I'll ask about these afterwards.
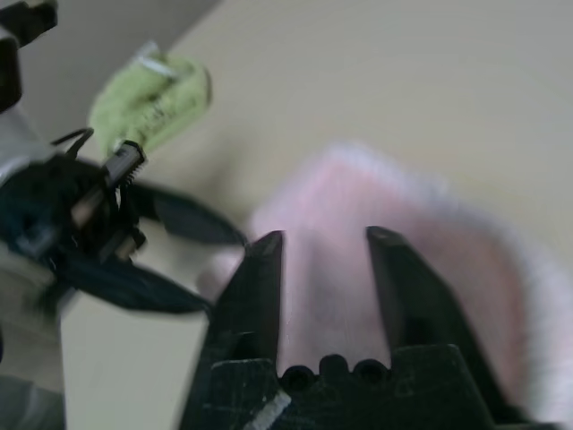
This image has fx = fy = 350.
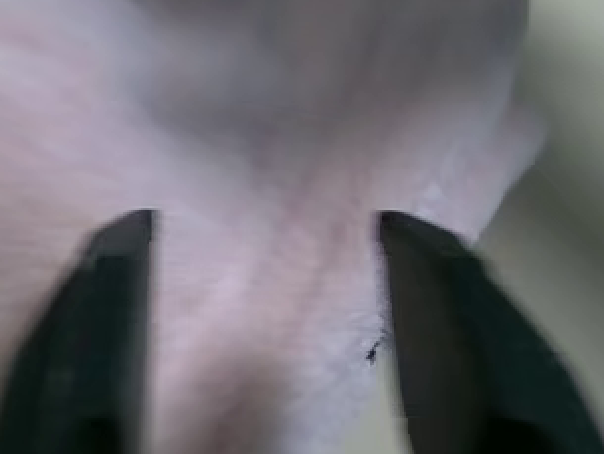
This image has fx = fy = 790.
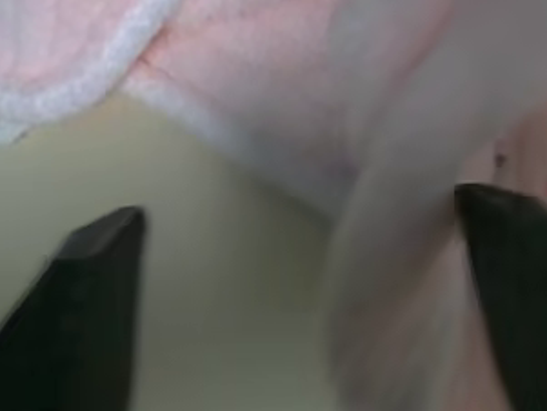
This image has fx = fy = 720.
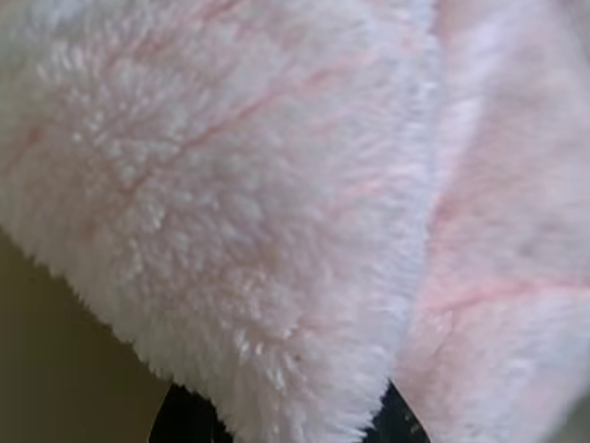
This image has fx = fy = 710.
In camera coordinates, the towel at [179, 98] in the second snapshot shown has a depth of 18.9 cm.
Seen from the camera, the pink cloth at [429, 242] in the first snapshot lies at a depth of 16.4 cm.
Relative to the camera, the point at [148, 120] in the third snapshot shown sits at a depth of 19.1 cm.
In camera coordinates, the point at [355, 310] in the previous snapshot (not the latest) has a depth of 15.9 cm.
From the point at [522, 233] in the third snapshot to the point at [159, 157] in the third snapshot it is 10.7 cm.
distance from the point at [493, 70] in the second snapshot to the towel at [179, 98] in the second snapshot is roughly 8.9 cm
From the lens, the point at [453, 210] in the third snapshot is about 14.3 cm away.
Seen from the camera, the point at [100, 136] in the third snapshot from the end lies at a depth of 16.8 cm.
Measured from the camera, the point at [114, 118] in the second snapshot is 17.3 cm away.
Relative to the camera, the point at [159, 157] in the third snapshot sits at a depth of 19.0 cm.
